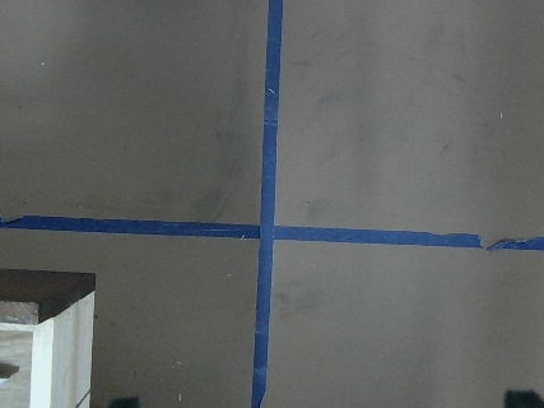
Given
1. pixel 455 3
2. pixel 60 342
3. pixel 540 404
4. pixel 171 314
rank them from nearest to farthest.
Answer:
pixel 540 404 < pixel 60 342 < pixel 455 3 < pixel 171 314

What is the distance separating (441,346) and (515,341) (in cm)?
5.4

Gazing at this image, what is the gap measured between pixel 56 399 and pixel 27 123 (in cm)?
21.5

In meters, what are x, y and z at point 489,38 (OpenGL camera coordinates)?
(0.150, 0.114, -0.404)

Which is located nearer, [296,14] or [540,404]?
[540,404]

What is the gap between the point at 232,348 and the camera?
43.3 cm

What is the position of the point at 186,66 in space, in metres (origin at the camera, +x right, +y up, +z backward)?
(-0.059, 0.094, -0.406)

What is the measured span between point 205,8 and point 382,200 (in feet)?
0.594

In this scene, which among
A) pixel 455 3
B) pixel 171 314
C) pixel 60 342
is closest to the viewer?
pixel 60 342

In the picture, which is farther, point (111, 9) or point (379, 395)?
point (379, 395)

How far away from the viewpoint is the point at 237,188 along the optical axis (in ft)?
1.370

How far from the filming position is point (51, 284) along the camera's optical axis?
0.926 ft

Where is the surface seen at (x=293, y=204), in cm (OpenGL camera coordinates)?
(1.5, 0.0, -41.9)

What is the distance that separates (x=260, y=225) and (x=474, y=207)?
0.500 feet

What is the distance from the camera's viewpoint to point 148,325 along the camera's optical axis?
430 mm

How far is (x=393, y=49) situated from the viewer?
0.405m

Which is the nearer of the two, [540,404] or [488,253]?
[540,404]

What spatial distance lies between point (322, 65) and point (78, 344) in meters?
0.238

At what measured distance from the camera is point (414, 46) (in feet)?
1.329

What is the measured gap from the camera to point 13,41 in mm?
404

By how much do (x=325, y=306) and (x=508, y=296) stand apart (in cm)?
13.3

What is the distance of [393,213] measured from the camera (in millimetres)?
420

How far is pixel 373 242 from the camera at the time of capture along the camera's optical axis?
42.3 centimetres
